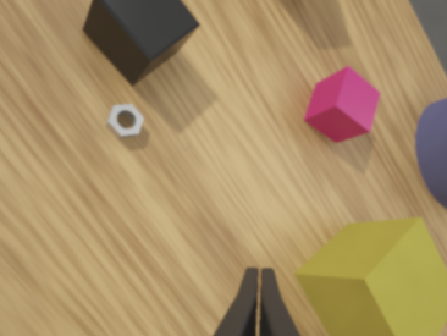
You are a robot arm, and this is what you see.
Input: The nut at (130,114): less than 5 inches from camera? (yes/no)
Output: No
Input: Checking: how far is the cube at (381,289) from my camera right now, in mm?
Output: Approximately 204 millimetres
